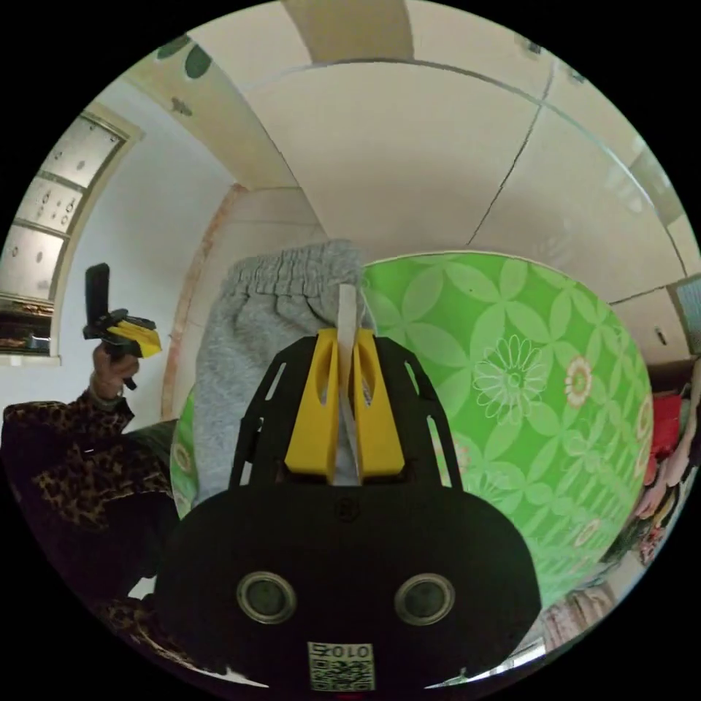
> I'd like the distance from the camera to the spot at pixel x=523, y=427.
193mm
